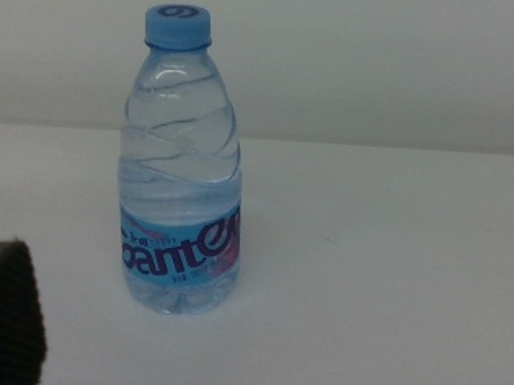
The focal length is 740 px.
Prompt: How about the bottle, does it exceed 100 millimetres across? (Y/N)
Response: N.

Prompt: real length of the bottle? Reply in plain English.
Response: Around 164 millimetres, longest side.

